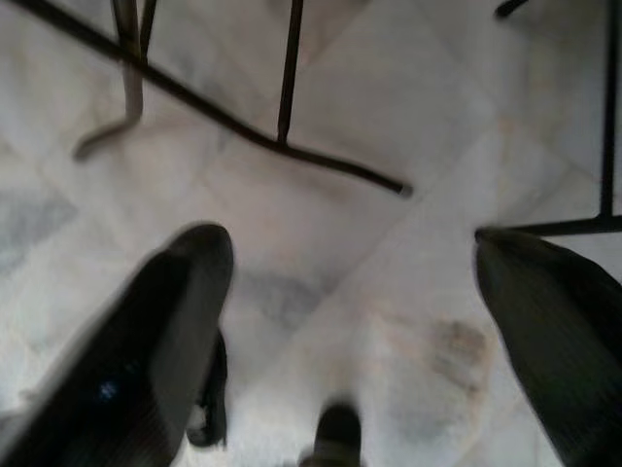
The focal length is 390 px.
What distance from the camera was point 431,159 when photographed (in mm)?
690

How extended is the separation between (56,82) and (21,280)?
0.436 metres

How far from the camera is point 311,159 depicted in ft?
1.916

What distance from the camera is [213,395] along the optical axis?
638 millimetres

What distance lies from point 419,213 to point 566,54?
0.461m

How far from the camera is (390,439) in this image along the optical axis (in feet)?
2.041

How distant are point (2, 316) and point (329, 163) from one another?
68.1 cm

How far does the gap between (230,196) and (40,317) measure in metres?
0.423

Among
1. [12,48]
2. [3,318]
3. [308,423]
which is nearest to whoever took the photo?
[308,423]

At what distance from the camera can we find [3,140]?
2.735ft

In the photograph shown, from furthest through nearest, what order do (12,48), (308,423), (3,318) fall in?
1. (12,48)
2. (3,318)
3. (308,423)

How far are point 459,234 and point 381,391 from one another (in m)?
0.289

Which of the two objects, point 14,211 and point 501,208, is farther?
point 14,211

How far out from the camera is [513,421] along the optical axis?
606 millimetres

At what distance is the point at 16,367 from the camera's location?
2.356 feet

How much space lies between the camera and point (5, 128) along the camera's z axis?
2.763 feet

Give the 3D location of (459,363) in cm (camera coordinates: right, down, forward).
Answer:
(24.0, 21.2, 62.8)

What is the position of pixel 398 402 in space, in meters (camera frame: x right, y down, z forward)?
(0.143, 0.275, 0.629)

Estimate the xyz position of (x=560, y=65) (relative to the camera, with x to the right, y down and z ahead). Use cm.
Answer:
(48.9, -32.4, 75.8)

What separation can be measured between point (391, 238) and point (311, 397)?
295 millimetres

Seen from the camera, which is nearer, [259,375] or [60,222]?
[259,375]

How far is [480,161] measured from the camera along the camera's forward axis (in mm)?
681

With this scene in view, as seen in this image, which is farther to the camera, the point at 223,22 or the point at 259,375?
the point at 223,22
